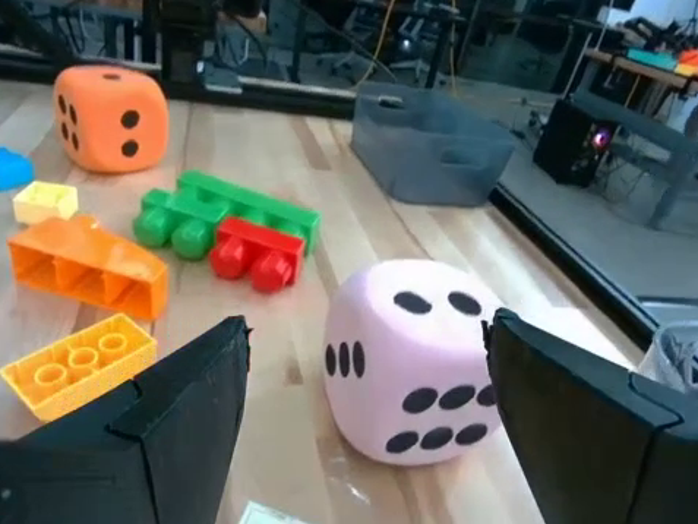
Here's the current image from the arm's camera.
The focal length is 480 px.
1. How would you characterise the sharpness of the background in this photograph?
The background appears somewhat soft and lacks fine detail.
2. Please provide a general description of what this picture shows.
The picture shows two large dice, several colourful toy building blocks and a translucent grey bin on a table, with dark gripper fingers in the foreground and a cluttered room behind.
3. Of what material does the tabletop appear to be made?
The tabletop appears to be made of light-coloured wood.
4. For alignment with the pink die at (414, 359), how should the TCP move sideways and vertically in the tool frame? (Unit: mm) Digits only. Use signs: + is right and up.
[25, -55]
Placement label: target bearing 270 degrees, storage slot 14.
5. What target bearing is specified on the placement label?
The specified target bearing is 270 degrees.
